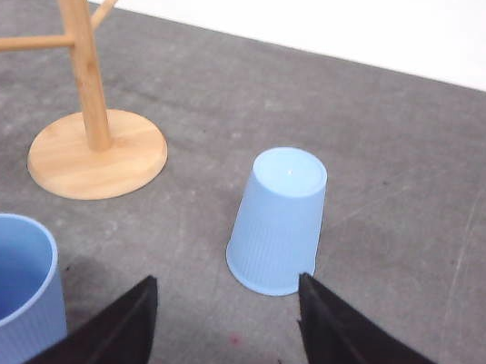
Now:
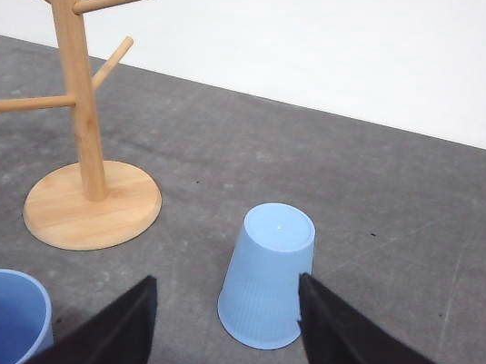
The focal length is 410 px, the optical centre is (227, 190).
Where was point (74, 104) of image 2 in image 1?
[74, 45]
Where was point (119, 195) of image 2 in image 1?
[124, 145]
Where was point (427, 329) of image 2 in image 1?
[438, 276]
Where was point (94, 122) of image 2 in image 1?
[95, 65]
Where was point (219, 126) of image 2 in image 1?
[226, 74]
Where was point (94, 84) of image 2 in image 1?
[94, 23]
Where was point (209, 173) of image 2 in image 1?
[216, 123]
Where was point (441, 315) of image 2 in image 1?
[453, 262]
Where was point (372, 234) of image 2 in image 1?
[385, 183]
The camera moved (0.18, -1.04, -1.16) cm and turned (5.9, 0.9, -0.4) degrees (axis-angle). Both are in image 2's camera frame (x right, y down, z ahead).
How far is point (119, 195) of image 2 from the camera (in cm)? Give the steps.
Match in image 1: (124, 145)
Lens distortion: small
Corrected for the turn = (124, 145) rotated by (-5.9, -0.9, 0.4) degrees = (118, 187)
Shift in y = 187 - 195 = -8 px, too small to triangulate
Estimated depth: about 48.1 cm
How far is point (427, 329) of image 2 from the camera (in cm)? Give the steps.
Match in image 1: (438, 276)
Lens distortion: small
Corrected for the turn = (438, 276) rotated by (-5.9, -0.9, 0.4) degrees = (435, 322)
Shift in x = 435 - 427 = 8 px, too small to triangulate
Estimated depth: about 38.7 cm
